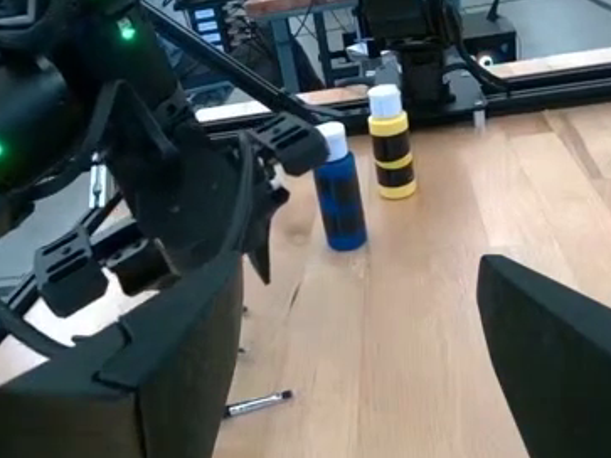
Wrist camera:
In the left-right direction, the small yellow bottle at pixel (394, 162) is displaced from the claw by 58 mm to the right.
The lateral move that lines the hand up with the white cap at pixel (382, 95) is 45 mm to the right.
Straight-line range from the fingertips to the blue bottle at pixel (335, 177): 302 mm.
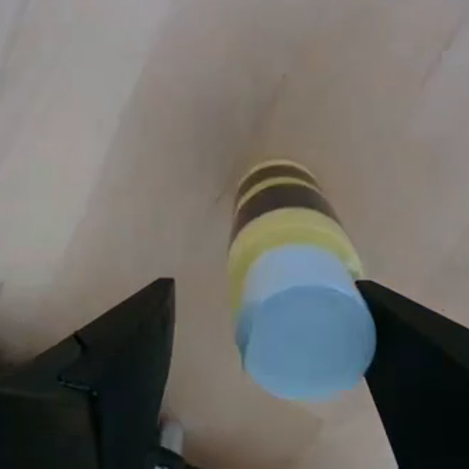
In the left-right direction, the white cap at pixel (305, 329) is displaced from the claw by 6 mm to the right.
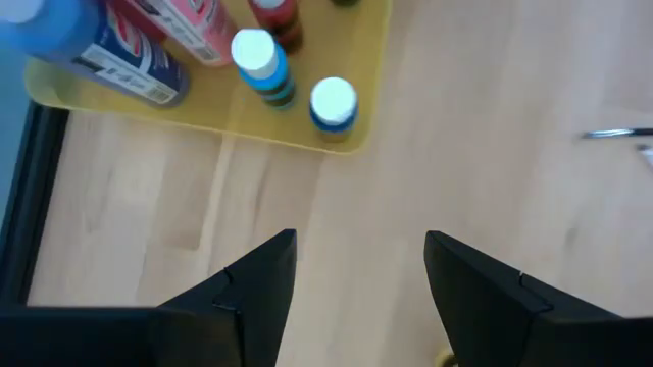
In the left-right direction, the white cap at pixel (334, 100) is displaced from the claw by 8 mm to the left.
